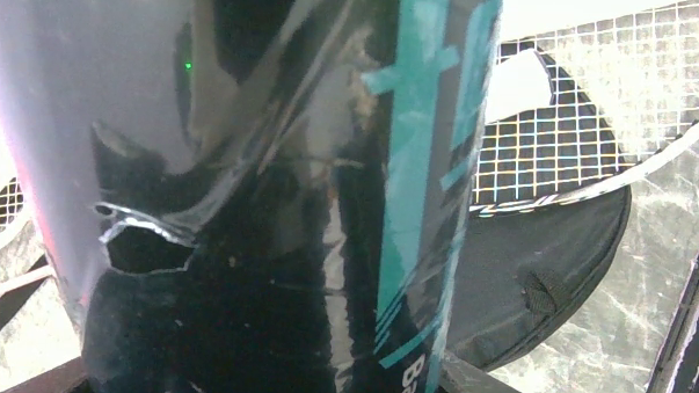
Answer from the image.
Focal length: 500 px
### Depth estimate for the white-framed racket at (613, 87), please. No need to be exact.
11 inches

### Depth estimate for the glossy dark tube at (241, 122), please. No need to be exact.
2 inches

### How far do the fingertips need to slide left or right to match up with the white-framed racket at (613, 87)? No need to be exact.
7 inches right

